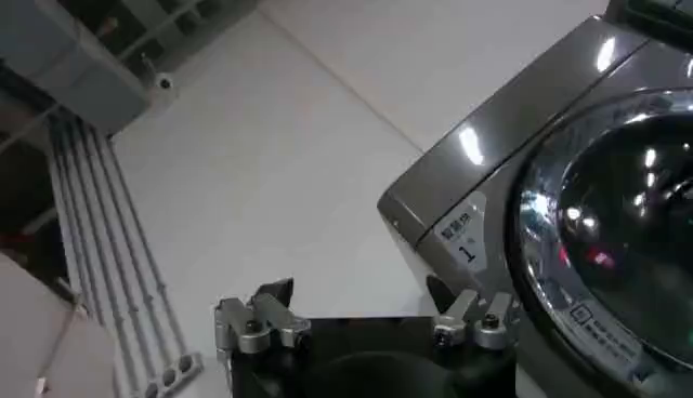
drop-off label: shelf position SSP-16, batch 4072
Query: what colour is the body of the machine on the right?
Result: it's a dark, shiny grey.
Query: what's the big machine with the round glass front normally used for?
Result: washing clothes
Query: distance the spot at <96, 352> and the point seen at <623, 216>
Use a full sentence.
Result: Going straight from the spot at <96, 352> to the point seen at <623, 216> covers 155.3 cm.
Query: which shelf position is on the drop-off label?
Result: the shelf position is SSP-16.
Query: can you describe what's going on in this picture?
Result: a black gripper with metal fittings pokes in from the bottom, and a grey front-loading washing machine sits tilted on the right. behind them is a plain white wall or panel, with a row of grey pipes or conduits running down the left side. the upper left corner is darker and a bit cluttered.
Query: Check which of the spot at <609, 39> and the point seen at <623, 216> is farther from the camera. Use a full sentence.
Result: Of the spot at <609, 39> and the point seen at <623, 216>, the one farther from the camera is the spot at <609, 39>.
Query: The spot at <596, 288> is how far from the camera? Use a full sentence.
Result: From the viewpoint of this photo, the spot at <596, 288> is 58.6 cm away.
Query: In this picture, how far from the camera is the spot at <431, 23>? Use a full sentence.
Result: The camera is separated from the spot at <431, 23> by 208.0 cm.
